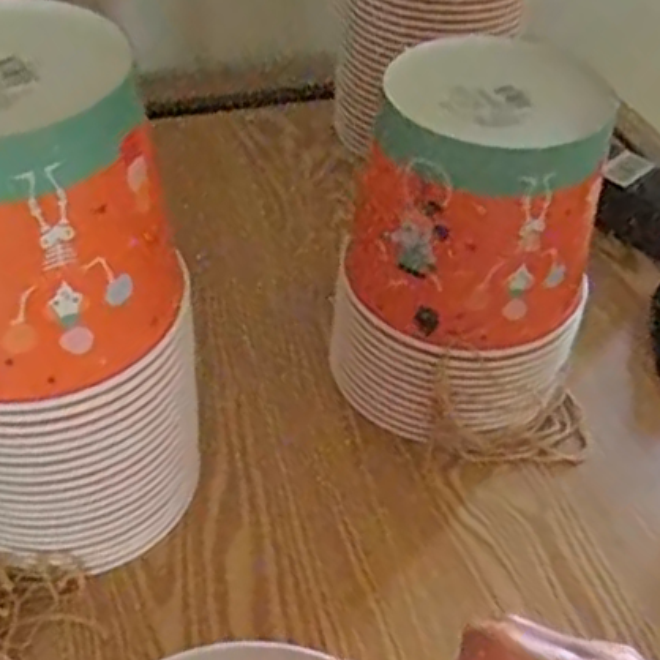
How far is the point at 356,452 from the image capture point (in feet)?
1.949

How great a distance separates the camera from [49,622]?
18.86 inches

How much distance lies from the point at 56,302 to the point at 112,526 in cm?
16.1

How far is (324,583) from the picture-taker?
523mm

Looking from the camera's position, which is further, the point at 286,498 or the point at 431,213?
the point at 286,498

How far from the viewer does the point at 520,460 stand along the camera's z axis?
59.9 cm

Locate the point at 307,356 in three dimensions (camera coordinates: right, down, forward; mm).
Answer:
(-17, 20, 660)

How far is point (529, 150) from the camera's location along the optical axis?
46.9 centimetres

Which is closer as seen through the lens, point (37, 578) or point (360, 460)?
point (37, 578)

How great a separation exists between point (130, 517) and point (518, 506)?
9.73 inches

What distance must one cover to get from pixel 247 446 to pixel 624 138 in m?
0.553

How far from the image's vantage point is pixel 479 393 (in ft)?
1.840

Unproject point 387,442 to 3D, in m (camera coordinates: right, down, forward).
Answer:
(0.039, 0.077, 0.602)

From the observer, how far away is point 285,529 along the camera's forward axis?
1.796 ft

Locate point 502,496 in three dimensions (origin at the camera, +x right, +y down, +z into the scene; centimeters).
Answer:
(11.1, 10.8, 57.7)

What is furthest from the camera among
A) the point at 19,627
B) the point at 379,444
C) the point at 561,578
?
the point at 379,444

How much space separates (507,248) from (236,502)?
0.227 metres

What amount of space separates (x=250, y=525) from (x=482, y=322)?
0.188m

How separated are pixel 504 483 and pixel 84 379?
297mm

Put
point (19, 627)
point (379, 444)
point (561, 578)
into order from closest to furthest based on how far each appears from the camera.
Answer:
point (19, 627) < point (561, 578) < point (379, 444)

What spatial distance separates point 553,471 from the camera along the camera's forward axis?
598mm

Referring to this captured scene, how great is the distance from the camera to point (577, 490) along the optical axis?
58.9 centimetres

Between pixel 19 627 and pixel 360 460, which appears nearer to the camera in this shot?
pixel 19 627
